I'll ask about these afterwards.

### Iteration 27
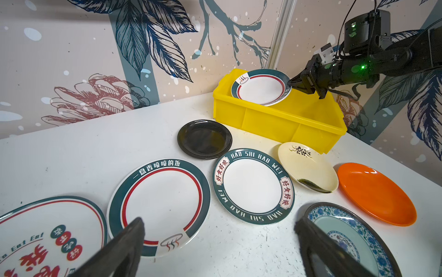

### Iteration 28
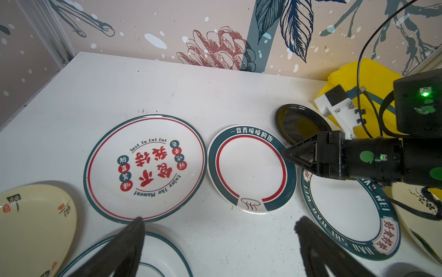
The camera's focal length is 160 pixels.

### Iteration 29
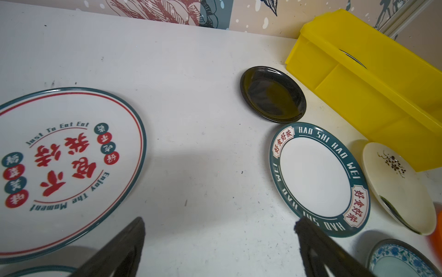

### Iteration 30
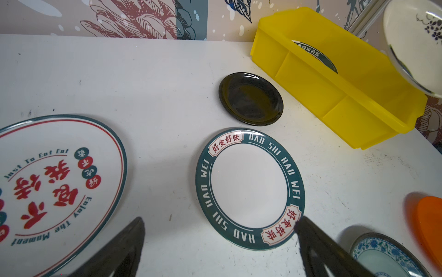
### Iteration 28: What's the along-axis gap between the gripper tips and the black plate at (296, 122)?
32.1 centimeters


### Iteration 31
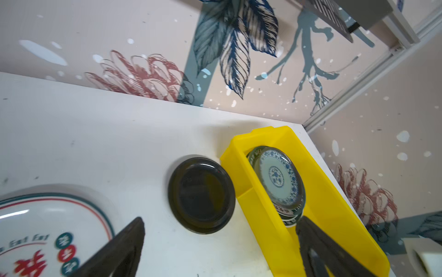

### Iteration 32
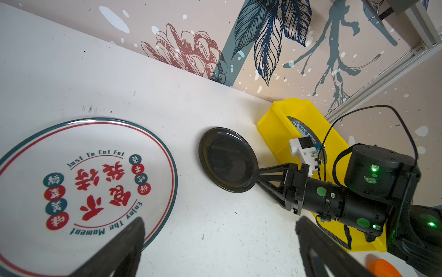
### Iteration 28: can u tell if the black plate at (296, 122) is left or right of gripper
right

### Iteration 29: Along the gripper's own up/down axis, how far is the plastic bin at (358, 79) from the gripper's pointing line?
4.3 centimeters up

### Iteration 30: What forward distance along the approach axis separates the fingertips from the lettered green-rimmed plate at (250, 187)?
13.5 centimeters

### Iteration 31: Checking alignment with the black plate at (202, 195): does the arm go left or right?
left

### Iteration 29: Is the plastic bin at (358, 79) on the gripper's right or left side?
right

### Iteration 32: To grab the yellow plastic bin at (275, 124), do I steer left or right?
right

